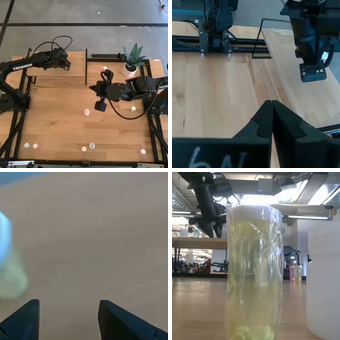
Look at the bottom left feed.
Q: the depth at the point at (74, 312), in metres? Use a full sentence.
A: The point at (74, 312) appears at a camera distance of 0.122 metres.
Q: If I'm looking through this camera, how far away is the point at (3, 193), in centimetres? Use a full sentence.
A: Seen from the camera, the point at (3, 193) lies at a depth of 14.4 centimetres.
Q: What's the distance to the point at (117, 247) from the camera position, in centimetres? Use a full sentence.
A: From the lens, the point at (117, 247) is about 13.9 centimetres away.
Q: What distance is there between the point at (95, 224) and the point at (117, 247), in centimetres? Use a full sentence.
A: Measured point to point, the point at (95, 224) and the point at (117, 247) are 2.0 centimetres apart.
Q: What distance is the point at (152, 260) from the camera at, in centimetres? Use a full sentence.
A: The camera is separated from the point at (152, 260) by 13.8 centimetres.
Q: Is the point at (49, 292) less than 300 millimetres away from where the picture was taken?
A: yes
